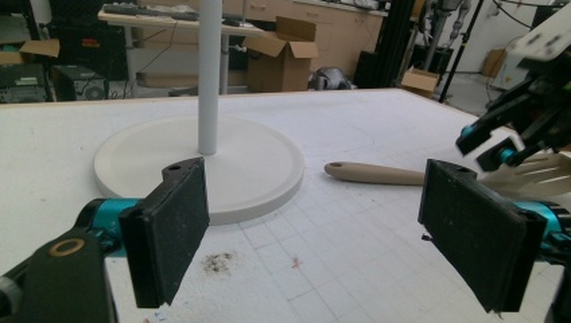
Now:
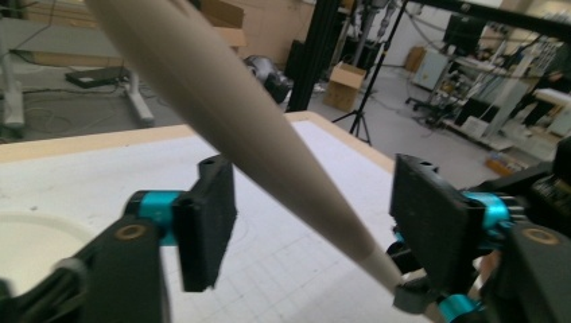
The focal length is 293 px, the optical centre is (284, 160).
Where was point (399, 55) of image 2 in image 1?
[474, 61]
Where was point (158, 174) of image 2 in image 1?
[295, 110]
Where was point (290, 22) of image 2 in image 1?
[357, 34]
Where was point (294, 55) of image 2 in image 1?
[362, 66]
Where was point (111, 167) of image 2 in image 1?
[261, 105]
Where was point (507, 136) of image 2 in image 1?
out of view
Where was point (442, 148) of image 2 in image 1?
hidden
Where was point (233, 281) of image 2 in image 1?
[374, 164]
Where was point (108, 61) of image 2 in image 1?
hidden
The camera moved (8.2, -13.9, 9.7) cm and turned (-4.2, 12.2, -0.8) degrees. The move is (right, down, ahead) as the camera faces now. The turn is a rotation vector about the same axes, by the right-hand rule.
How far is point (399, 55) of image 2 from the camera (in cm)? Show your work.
Match in image 1: (474, 61)
Lens distortion: small
With the camera's turn undone = (474, 61) rotated by (4.2, -12.2, 0.8) degrees = (400, 50)
Shift in y = 50 - 55 = -5 px, too small to triangulate
Depth ≈ 484.9 cm
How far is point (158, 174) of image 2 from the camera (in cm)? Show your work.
Match in image 1: (295, 110)
Lens distortion: small
With the camera's turn undone = (295, 110) rotated by (4.2, -12.2, 0.8) degrees = (233, 86)
Shift in y = 86 - 174 = -88 px
Pixels from centre = 86 - 160 = -74 px
Depth = (focal length · move down - pixels from centre · move ahead) / shift = (293 · (-13.9) - (-74) · 9.7) / (-88) = (-4072.7 - (-717.8)) / (-88) = -3354.9 / (-88) = 38.1 cm
